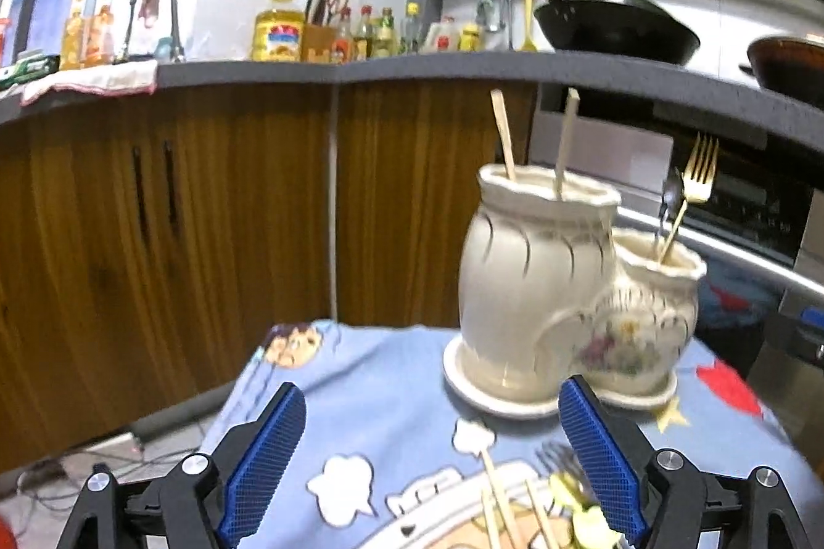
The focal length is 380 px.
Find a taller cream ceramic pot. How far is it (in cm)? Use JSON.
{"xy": [538, 258], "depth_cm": 18.5}
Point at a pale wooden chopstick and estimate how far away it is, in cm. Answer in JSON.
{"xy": [486, 500], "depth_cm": 18.2}
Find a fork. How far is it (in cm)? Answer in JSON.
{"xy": [702, 166], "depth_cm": 24.9}
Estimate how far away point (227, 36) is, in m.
0.88
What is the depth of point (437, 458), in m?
0.21
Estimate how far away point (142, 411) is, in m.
0.61
